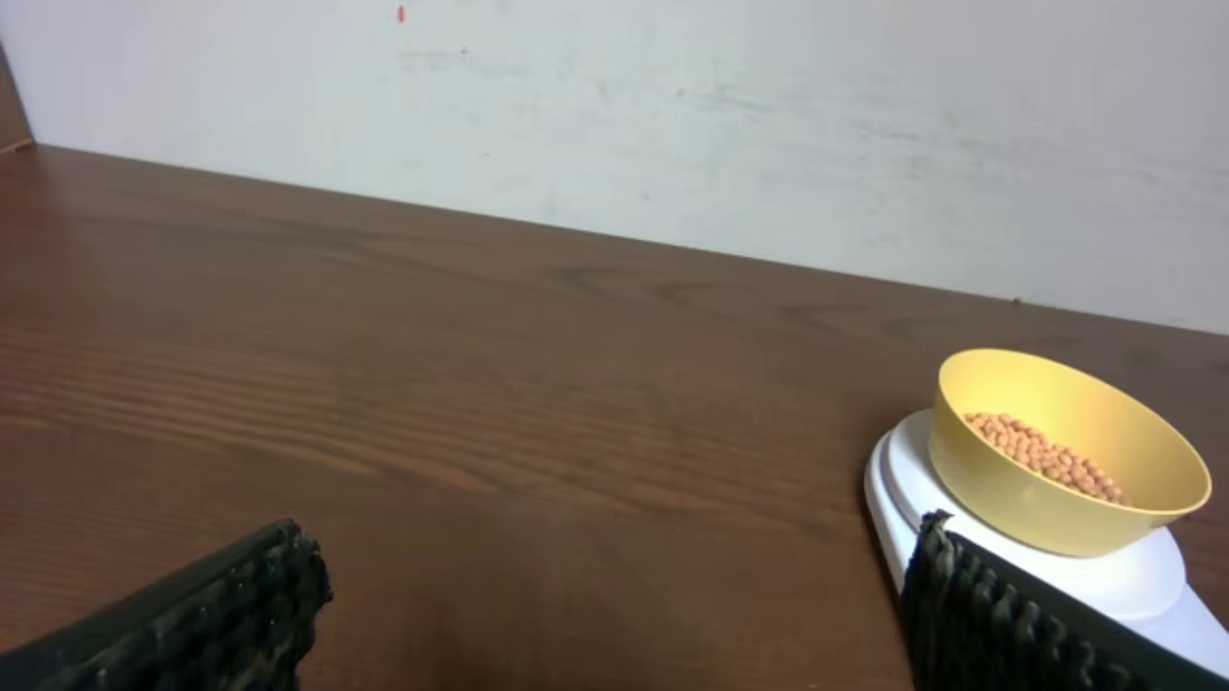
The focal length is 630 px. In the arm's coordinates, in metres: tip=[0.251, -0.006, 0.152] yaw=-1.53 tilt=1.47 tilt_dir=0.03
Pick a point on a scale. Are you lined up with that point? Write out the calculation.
Scale: at (1128, 584)
Where the gripper would land, going straight down: below the picture
Gap right in the picture: about 0.257 m
Gap up in the picture: about 0.122 m
Picture right, in the arm's axes = (cos(yaw), sin(yaw)) = (cos(-1.53), sin(-1.53)) = (0.041, -0.999)
Picture up, in the arm's axes = (-sin(yaw), cos(yaw)) = (0.999, 0.041)
Move = gap right * picture right + gap up * picture up = 0.257 * (0.041, -0.999) + 0.122 * (0.999, 0.041) = (0.132, -0.252) m
Target = tip + move = (0.251, -0.006) + (0.132, -0.252) = (0.383, -0.258) m
Distance to move = sqrt(0.132^2 + (-0.252)^2) = 0.284 m
Lined up (within 0.02 m)? 0.284 >= 0.02, so no
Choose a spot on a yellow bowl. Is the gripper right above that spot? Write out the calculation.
Yellow bowl: at (1089, 419)
Where the gripper would land, going straight down: below the picture
Gap right in the picture: about 0.271 m
Gap up in the picture: about 0.201 m
Picture right, in the arm's axes = (cos(yaw), sin(yaw)) = (cos(-1.53), sin(-1.53)) = (0.041, -0.999)
Picture up, in the arm's axes = (-sin(yaw), cos(yaw)) = (0.999, 0.041)
Move = gap right * picture right + gap up * picture up = 0.271 * (0.041, -0.999) + 0.201 * (0.999, 0.041) = (0.212, -0.262) m
Target = tip + move = (0.251, -0.006) + (0.212, -0.262) = (0.463, -0.268) m
Distance to move = sqrt(0.212^2 + (-0.262)^2) = 0.337 m
Lined up (within 0.02 m)? 0.337 >= 0.02, so no
